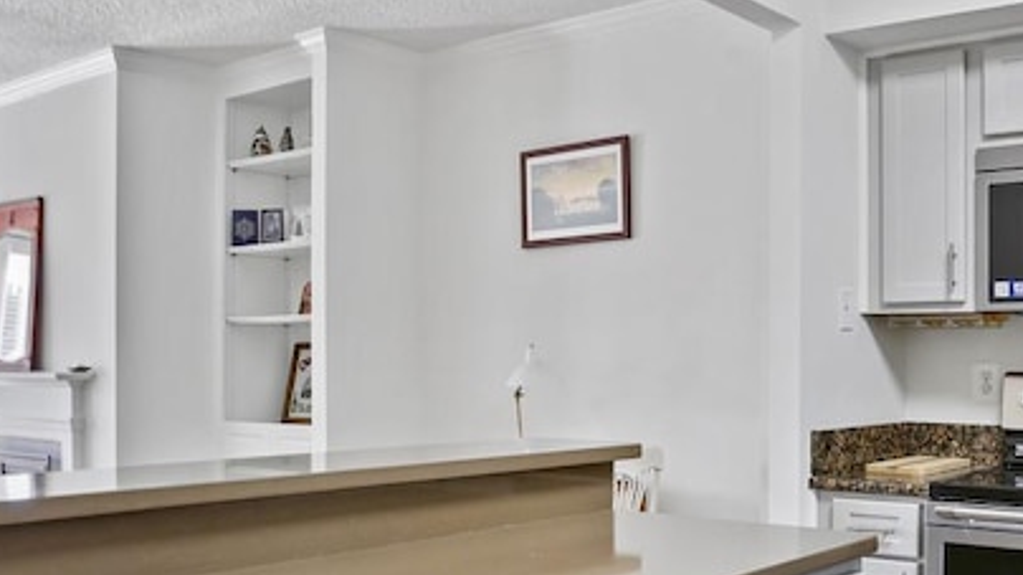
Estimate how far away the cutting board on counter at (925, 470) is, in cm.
365.3
